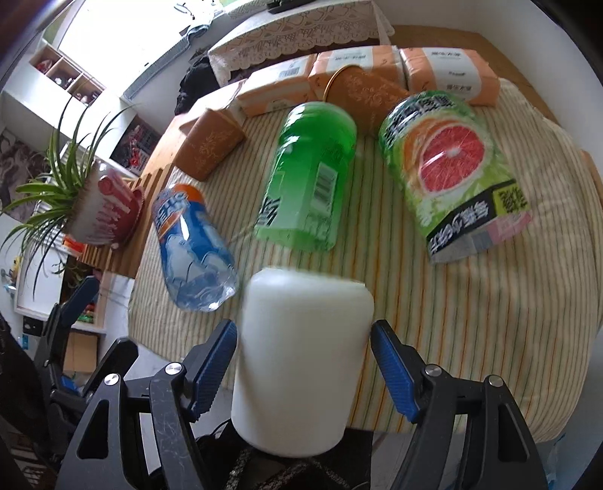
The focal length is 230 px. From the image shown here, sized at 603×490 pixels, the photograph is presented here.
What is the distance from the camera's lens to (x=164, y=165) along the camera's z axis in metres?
1.000

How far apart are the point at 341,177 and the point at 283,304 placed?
0.110 metres

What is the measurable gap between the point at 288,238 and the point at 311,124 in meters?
0.092

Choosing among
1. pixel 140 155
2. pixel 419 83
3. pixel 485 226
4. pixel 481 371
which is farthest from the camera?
pixel 140 155

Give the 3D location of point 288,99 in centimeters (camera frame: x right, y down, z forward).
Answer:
(-1.9, -21.7, 25.7)

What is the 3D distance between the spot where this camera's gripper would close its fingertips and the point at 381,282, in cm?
7.5

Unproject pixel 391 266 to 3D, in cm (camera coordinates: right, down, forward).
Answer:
(6.8, 0.4, 17.1)

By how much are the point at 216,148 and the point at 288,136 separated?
0.130 metres

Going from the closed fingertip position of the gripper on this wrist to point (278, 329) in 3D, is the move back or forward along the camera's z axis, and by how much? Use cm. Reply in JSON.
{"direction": "back", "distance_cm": 2.6}

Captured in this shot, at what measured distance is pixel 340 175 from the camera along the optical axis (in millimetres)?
165

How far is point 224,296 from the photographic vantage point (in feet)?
0.654

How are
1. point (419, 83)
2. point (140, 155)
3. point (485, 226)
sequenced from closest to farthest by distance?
point (485, 226)
point (419, 83)
point (140, 155)

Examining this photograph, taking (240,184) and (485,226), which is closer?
(485,226)

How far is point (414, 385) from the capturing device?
68 millimetres

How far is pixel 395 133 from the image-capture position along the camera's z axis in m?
0.123

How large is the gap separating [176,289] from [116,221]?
0.314 metres

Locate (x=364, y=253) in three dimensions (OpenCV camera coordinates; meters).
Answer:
(0.049, -0.007, 0.182)

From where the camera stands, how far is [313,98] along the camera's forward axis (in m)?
0.251

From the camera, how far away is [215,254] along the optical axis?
0.575ft

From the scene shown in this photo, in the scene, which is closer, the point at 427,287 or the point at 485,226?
the point at 485,226

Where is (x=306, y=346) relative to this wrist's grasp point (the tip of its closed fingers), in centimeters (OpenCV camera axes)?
(0.0, 0.1, -3.0)

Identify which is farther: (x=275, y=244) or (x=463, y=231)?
(x=275, y=244)

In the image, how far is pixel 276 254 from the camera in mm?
211

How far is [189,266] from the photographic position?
0.162 meters

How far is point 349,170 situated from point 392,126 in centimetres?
8.4

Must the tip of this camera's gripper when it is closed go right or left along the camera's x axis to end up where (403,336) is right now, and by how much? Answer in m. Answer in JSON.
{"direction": "right", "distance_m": 0.072}

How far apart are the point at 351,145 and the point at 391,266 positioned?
0.339 feet
